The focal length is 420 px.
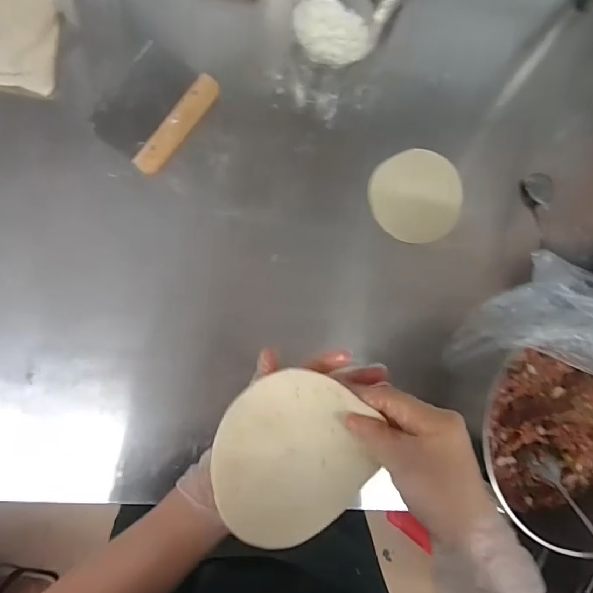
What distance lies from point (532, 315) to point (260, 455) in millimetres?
311

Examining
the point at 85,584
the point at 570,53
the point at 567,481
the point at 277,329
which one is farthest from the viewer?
the point at 570,53

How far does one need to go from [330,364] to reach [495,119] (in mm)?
817

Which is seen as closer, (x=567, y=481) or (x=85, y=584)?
(x=85, y=584)

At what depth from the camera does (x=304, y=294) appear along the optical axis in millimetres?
706

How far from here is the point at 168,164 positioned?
55.7 centimetres

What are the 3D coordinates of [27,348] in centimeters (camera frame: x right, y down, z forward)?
(-33.3, 6.5, 51.2)

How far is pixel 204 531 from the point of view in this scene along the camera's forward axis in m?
0.34

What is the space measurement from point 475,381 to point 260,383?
0.803ft

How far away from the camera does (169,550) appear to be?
1.058 feet

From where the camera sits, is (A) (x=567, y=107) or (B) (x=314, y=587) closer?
(B) (x=314, y=587)

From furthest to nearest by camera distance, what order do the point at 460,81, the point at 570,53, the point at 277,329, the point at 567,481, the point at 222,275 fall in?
the point at 460,81
the point at 570,53
the point at 277,329
the point at 222,275
the point at 567,481

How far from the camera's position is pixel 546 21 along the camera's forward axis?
76.7cm

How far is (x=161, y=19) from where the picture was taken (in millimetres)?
679

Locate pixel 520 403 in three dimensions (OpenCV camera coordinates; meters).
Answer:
(0.272, 0.132, 0.516)

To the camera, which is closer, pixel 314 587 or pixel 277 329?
pixel 314 587

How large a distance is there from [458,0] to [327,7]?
1.058 ft

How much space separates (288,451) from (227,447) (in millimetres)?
49

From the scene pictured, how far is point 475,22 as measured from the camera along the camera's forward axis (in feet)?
2.62

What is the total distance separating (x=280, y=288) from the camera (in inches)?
26.37

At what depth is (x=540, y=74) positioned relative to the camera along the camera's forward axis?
826 mm

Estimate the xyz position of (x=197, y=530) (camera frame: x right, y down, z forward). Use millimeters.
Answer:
(-81, 193, 336)

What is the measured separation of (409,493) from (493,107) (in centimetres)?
87.1
